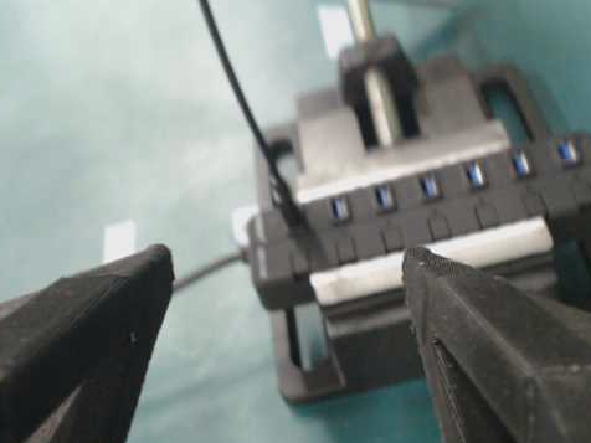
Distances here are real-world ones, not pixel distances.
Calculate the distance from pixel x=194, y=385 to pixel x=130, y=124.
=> 221 mm
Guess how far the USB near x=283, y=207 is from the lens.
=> 360 mm
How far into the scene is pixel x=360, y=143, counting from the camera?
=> 438 mm
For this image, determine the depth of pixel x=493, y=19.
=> 526 mm
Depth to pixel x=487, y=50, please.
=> 507 mm
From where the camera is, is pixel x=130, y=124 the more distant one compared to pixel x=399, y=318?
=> yes
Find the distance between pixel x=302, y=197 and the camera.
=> 384 mm
